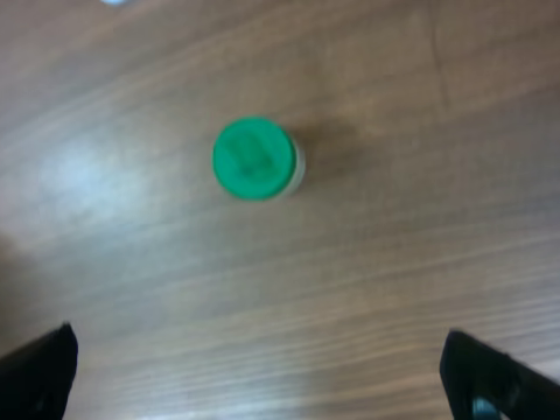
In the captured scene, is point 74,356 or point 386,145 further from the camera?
point 386,145

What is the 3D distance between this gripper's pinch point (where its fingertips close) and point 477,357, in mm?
49

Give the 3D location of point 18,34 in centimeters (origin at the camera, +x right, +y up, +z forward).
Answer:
(-31.3, 21.0, 43.0)

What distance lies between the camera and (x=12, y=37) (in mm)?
432

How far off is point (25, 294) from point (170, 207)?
229 millimetres

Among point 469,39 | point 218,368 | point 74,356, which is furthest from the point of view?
point 218,368

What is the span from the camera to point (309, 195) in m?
0.372

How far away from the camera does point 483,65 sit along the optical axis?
0.337 meters

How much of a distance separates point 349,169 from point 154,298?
0.250 m

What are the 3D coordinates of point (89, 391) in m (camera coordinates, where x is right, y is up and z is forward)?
(-0.227, -0.216, 0.436)

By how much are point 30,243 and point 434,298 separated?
1.492ft

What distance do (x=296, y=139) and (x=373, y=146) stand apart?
7.3cm

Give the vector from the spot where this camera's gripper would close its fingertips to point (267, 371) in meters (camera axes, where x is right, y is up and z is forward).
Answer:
(-0.007, -0.132, 0.296)

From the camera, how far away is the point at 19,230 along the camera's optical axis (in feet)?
1.458

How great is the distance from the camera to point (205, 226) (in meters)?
0.395

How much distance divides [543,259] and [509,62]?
0.172 metres

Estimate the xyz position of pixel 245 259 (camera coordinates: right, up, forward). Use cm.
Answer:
(-3.6, -5.1, 38.8)

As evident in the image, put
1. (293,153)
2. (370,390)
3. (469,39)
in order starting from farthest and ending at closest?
(370,390)
(469,39)
(293,153)

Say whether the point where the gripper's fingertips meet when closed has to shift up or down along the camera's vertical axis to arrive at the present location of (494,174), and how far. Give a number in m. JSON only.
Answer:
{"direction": "up", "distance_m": 0.066}

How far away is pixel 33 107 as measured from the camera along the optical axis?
1.414 feet

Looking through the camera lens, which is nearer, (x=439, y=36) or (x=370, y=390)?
(x=439, y=36)

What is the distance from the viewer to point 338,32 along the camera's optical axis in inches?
14.13

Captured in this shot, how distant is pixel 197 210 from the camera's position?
1.299ft

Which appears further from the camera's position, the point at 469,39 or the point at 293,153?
the point at 469,39

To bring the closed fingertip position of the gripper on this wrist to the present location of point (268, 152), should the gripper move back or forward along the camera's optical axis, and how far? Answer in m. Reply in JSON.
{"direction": "forward", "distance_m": 0.196}

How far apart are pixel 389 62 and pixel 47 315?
47.4 centimetres

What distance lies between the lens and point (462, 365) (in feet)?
0.287
